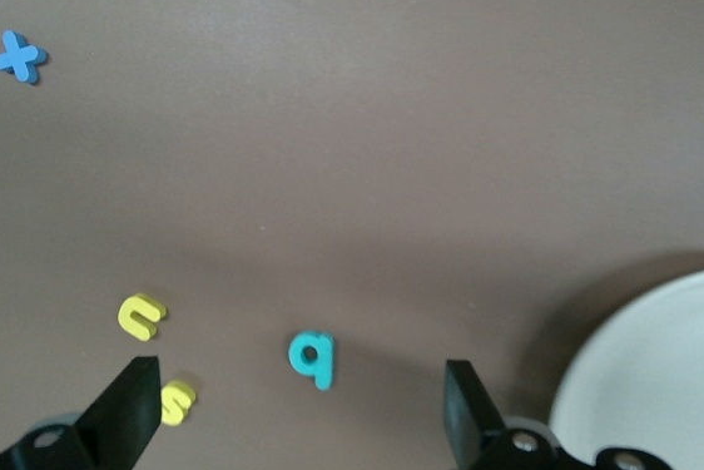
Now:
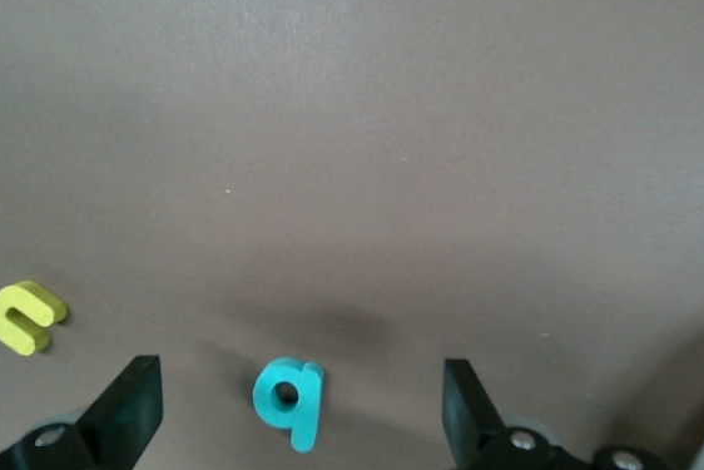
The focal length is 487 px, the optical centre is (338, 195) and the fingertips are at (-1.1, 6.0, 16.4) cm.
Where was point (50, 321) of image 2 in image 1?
[158, 318]
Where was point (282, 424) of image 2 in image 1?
[309, 373]
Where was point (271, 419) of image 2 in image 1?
[301, 370]
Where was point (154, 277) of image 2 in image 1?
[221, 284]
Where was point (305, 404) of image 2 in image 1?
[322, 359]
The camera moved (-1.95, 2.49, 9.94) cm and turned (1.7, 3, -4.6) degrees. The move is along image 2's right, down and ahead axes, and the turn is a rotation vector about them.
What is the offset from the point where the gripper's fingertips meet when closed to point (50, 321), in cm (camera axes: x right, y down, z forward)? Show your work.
In image 1: (158, 318)
Lens distortion: small
With the camera's turn undone = (158, 318) rotated by (-1.7, -3, 4.6) degrees = (117, 320)
Parallax in x = 117 − 50 = 67 px
Pixels from centre = 117 − 338 = -221 px
Depth = (focal length × move right − pixels from centre × move ahead) / parallax = (487 × (-1.95) − (-221) × 9.94) / 67 = (-949.65 − (-2196.74)) / 67 = 1247.09 / 67 = 18.6 cm
Right of the camera ≈ -11.1 cm
Down from the camera ≈ 4.9 cm
Offset = (right, down, depth) − fingertips = (-11.1, 4.9, 18.6) − (-1.1, 6.0, 16.4) = (-10.0, -1.1, 2.2) cm
Would the fingertips close on that exact spot? no
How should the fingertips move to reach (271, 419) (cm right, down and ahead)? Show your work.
In image 1: (301, 370)
Lens distortion: small
With the camera's turn undone = (301, 370) rotated by (-1.7, -3, 4.6) degrees = (260, 383)
Parallax in y = 383 − 419 = -36 px
Pixels from centre = 383 − 195 = 188 px
Depth = (focal length × move down − pixels from centre × move ahead) / parallax = (487 × 2.49 − 188 × 9.94) / (-36) = (1212.63 − 1868.72) / (-36) = -656.09 / (-36) = 18.2 cm
Right of the camera = (x − centre x) × depth / focal length = (271 − 338) × 18.2 / 487 = -2.5 cm
Down from the camera = (y − centre y) × depth / focal length = (419 − 195) × 18.2 / 487 = 8.4 cm
Offset = (right, down, depth) − fingertips = (-2.5, 8.4, 18.2) − (-1.1, 6.0, 16.4) = (-1.4, 2.4, 1.8) cm
Would the fingertips close on that exact spot? no
